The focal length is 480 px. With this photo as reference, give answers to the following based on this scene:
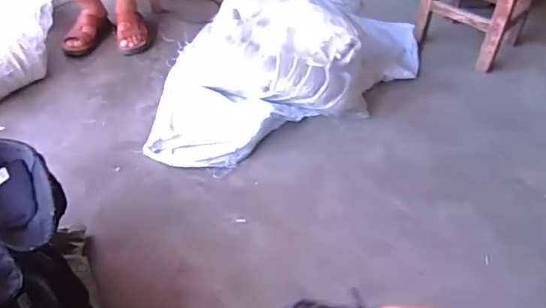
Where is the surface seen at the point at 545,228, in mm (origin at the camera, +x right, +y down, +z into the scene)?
(643, 176, 1141)

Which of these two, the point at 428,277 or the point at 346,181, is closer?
the point at 428,277

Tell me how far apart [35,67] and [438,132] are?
4.188 ft

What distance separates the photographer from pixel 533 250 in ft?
3.65

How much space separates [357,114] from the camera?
5.025 ft

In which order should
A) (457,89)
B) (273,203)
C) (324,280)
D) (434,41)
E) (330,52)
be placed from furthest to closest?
(434,41), (457,89), (330,52), (273,203), (324,280)

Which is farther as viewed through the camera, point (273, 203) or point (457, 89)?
point (457, 89)

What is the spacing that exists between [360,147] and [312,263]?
43.1 centimetres

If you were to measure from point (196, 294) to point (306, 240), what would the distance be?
11.52 inches

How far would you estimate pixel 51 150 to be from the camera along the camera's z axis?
133.0cm

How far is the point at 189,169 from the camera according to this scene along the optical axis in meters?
1.31

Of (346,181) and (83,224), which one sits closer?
(83,224)

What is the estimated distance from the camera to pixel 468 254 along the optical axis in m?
1.15

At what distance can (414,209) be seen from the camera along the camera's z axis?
1.25 m

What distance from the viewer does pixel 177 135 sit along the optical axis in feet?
4.51

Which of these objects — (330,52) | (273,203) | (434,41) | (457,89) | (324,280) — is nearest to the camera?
(324,280)

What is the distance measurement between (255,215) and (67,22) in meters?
1.33

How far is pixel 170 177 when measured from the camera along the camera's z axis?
4.216 ft

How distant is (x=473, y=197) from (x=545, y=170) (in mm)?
207

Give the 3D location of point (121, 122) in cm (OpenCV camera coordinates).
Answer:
(-45.4, -9.5, 145.2)

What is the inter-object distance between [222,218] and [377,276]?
1.270ft

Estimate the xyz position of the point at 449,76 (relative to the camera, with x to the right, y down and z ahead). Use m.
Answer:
(0.632, -0.277, 1.713)

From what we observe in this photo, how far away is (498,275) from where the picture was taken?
1095 millimetres
